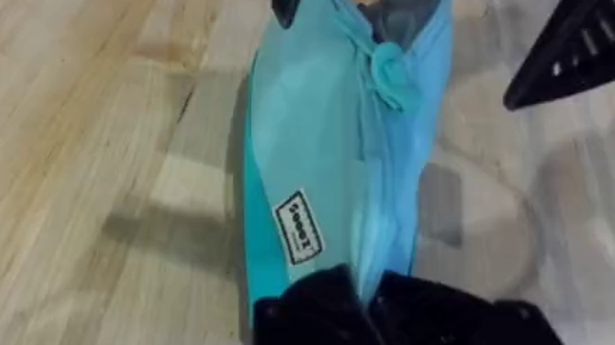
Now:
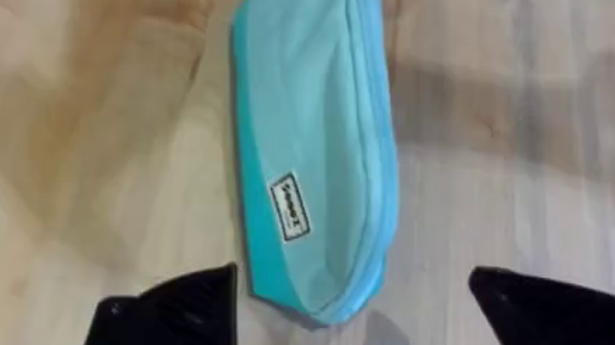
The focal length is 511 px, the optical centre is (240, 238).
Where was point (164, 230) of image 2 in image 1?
[147, 264]
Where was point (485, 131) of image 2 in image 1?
[492, 168]
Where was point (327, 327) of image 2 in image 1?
out of view
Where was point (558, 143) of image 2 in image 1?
[571, 181]
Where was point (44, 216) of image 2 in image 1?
[11, 247]
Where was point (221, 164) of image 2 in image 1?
[211, 197]
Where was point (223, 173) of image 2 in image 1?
[214, 205]
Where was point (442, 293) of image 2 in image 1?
hidden
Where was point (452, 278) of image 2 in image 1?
hidden
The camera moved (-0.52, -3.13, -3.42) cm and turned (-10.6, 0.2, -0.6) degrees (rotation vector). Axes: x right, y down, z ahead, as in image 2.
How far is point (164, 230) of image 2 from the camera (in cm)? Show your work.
In image 1: (147, 264)
Lens distortion: small
Corrected for the turn = (147, 264) rotated by (10.6, -0.2, 0.6) degrees = (145, 168)
Parallax in y = 168 − 230 = -62 px
Pixels from centre = 168 − 238 = -70 px
Depth = (focal length × move down − pixels from centre × move ahead) / parallax = (511 × (-3.13) − (-70) × (-3.42)) / (-62) = (-1599.43 − 239.4) / (-62) = -1838.83 / (-62) = 29.7 cm
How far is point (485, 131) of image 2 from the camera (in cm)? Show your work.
In image 1: (492, 168)
Lens distortion: small
Corrected for the turn = (492, 168) rotated by (10.6, -0.2, 0.6) degrees = (502, 71)
Parallax in y = 71 − 131 = -60 px
Pixels from centre = 71 − 238 = -167 px
Depth = (focal length × move down − pixels from centre × move ahead) / parallax = (511 × (-3.13) − (-167) × (-3.42)) / (-60) = (-1599.43 − 571.14) / (-60) = -2170.57 / (-60) = 36.2 cm
